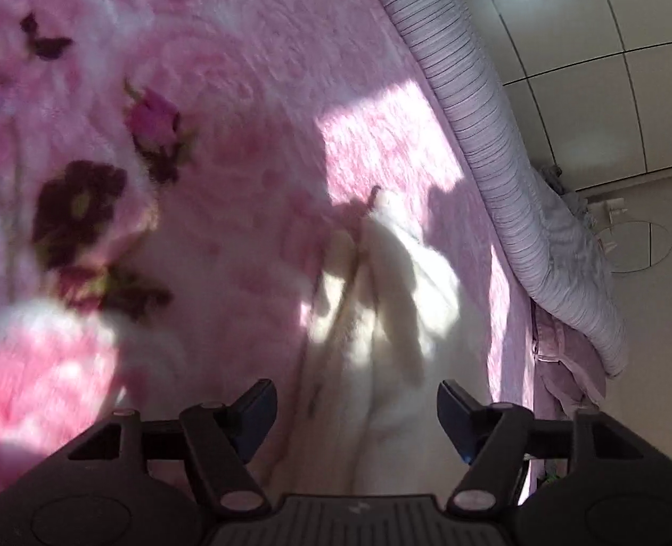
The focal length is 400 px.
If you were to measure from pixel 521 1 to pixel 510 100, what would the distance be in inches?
23.93

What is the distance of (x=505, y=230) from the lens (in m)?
0.870

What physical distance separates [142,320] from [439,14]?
727mm

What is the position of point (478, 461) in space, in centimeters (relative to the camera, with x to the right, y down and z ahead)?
(2.9, 3.8, 7.1)

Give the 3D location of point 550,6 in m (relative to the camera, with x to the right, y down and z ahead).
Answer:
(1.090, -1.422, 1.510)

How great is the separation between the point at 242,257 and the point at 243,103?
0.102 metres

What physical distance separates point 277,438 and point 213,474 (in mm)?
120

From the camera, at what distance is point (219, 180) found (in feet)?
0.634

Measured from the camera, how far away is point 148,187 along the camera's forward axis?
0.152 metres

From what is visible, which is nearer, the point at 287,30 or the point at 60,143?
the point at 60,143

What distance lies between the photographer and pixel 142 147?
0.499 ft

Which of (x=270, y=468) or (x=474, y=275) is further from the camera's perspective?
(x=474, y=275)

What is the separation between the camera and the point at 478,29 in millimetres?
1729

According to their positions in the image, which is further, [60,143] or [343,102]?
[343,102]

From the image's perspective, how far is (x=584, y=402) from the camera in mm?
1189

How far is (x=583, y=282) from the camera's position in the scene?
1.034 m

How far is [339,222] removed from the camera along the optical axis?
0.296 meters

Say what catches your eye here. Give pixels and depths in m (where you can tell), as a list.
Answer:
- striped lilac bolster [500, 138]: 0.745 m
- pink flowered blanket [239, 111]: 0.219 m
- cream-white garment [393, 314]
